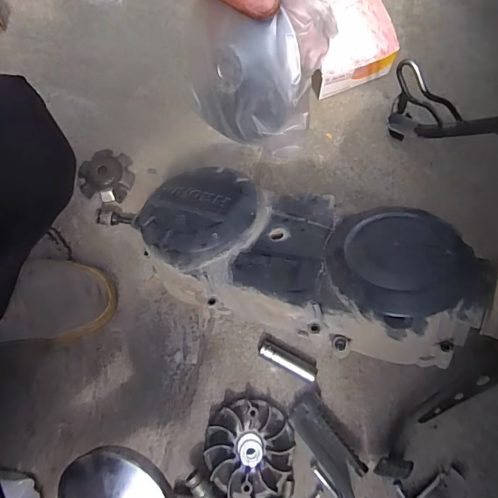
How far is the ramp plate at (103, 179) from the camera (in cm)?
64.2
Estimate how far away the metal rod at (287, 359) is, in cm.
56.6
